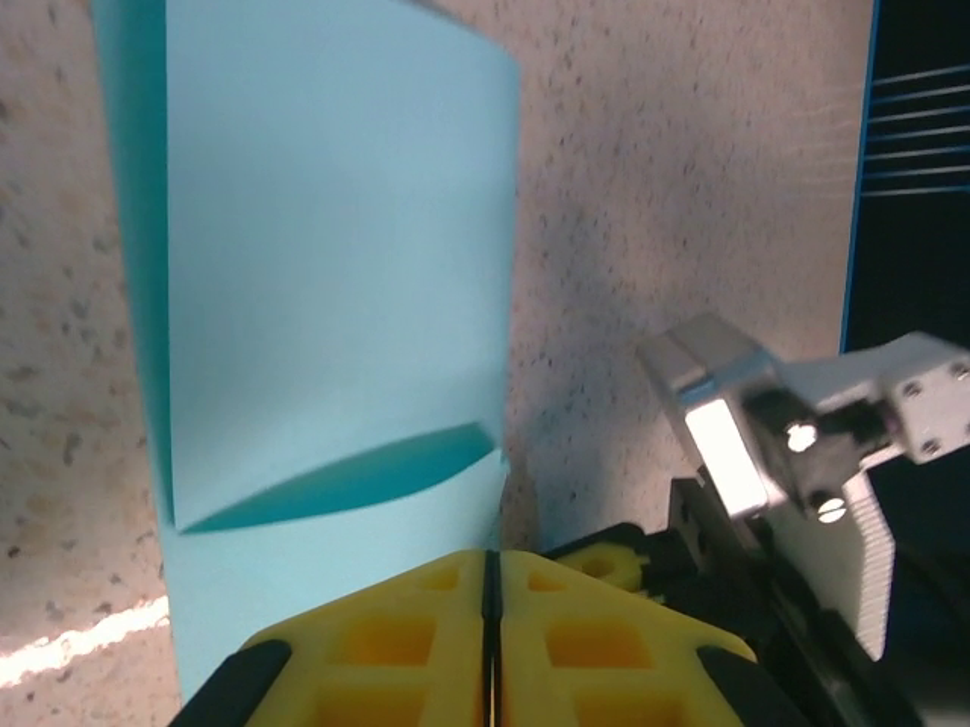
Lining my fingers up with the paper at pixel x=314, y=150 takes a sideways move of 0.038 m to the left.
Ignoring sideways offset, the paper is ahead of the fingertips along the gripper's pointing direction by 0.061 m.
